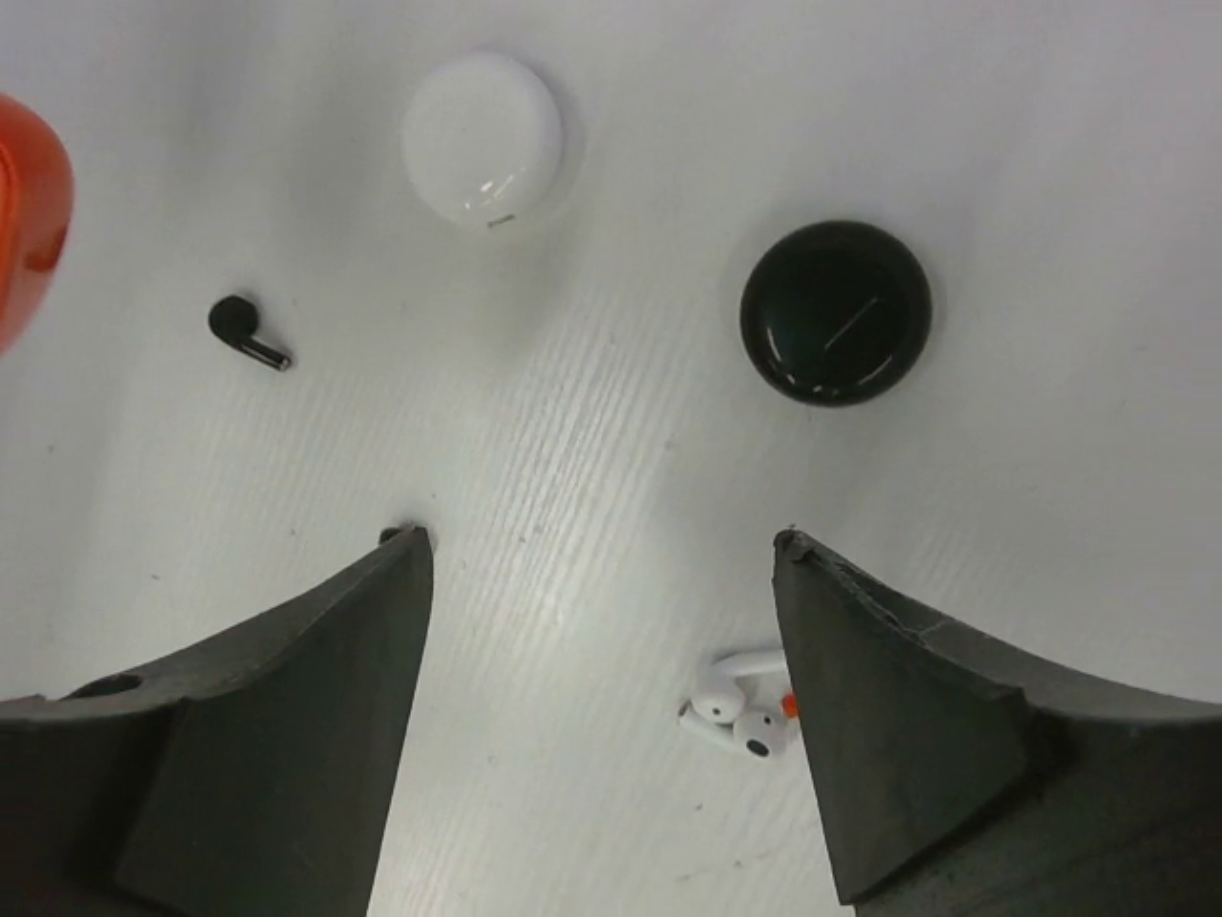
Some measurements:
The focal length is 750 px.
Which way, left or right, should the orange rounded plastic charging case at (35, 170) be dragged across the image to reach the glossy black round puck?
Right

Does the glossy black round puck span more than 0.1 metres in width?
No

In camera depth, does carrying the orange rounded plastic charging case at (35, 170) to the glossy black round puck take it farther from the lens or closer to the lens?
Farther

